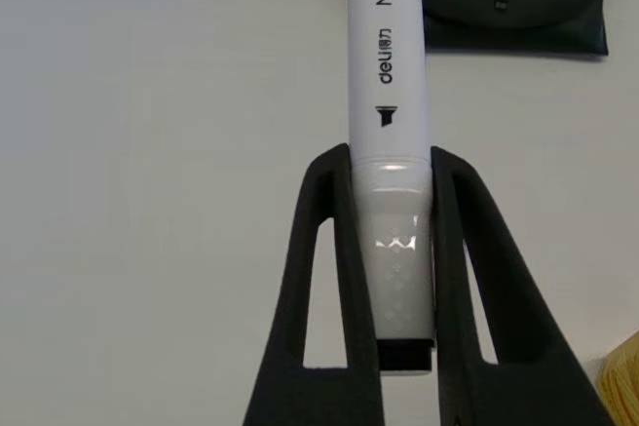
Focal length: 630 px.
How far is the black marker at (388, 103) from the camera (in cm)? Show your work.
Real size ≈ 1.5 cm
Endpoints: (349, 106), (426, 102)
Size in the image = √((426 - 349)² + (106 - 102)²) = 77 px
Depth = focal length · real size / size in the image = 630 · 1.5 / 77 = 12.3 cm
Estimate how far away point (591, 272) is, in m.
0.38
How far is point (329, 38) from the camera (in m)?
0.47
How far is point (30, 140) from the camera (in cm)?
42.3
